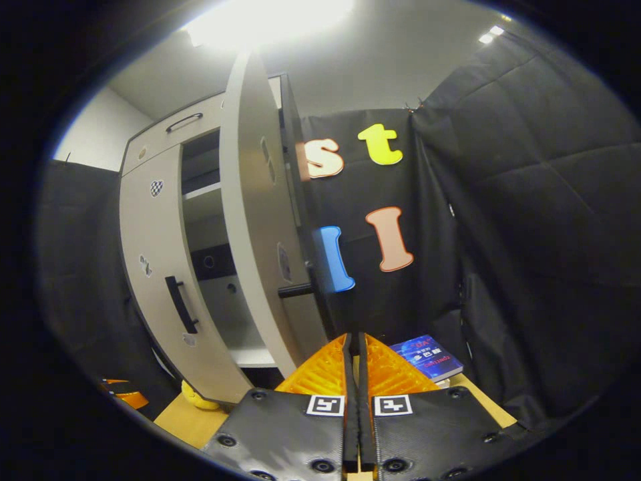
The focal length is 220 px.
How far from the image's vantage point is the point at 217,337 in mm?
391

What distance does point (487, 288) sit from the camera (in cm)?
68.2

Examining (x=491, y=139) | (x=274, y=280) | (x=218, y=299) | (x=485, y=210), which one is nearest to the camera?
(x=274, y=280)

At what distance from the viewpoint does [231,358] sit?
0.405m

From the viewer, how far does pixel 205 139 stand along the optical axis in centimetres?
38.9

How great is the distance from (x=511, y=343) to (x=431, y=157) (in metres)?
1.040

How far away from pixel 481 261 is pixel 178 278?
1.023 m

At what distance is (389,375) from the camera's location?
7.4cm

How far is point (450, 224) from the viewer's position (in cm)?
83.6

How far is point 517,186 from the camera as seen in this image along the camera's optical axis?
41.5 centimetres

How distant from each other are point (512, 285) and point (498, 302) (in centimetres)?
14.3

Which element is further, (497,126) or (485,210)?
(485,210)

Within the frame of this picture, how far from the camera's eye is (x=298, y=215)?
1.137 feet

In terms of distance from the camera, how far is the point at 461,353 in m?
0.744

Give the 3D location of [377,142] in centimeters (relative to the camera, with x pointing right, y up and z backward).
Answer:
(26.5, 55.7, -93.2)

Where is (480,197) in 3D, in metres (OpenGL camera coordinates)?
(0.583, 0.190, -0.612)

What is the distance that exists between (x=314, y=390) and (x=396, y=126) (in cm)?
122.8

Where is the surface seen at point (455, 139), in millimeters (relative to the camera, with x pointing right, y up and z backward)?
(530, 483, -650)

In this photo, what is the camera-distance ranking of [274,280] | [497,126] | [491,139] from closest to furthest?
[274,280] < [497,126] < [491,139]

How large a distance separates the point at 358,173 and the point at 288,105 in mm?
611

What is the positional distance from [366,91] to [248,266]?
54.09 inches

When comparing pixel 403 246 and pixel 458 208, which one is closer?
pixel 458 208

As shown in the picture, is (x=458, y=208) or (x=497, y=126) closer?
(x=497, y=126)
